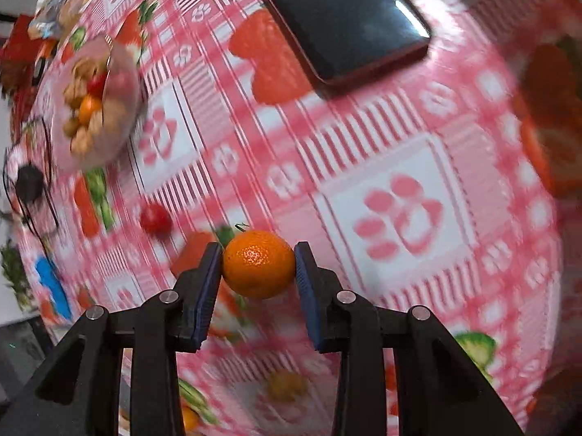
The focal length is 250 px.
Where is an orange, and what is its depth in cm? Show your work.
Location: (258, 261)
Edge pixels: (257, 298), (260, 230)
Size in the image = √((260 - 257)² + (298 - 230)²) = 68 px
Actual size ≈ 3.1 cm
Depth = focal length · actual size / size in the image = 250 · 3.1 / 68 = 11.4 cm
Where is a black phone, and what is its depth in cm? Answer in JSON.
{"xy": [349, 20], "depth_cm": 11.3}
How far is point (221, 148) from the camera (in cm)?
16.1
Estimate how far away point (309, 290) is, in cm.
8.2
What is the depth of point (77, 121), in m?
0.190
